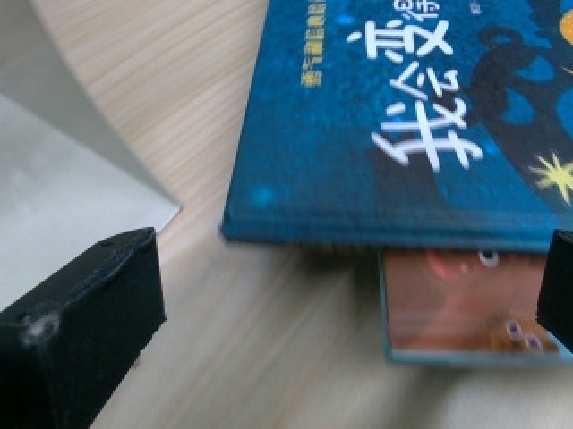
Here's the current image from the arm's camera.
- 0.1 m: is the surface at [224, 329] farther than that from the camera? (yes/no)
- Yes
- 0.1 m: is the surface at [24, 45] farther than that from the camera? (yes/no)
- Yes
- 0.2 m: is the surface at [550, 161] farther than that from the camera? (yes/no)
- No
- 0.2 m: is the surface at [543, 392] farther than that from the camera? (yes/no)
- No
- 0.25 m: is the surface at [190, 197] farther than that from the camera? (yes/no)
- No
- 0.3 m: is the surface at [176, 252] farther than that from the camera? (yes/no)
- No
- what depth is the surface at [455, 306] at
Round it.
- The surface at [455, 306] lies at roughly 0.10 m from the camera.
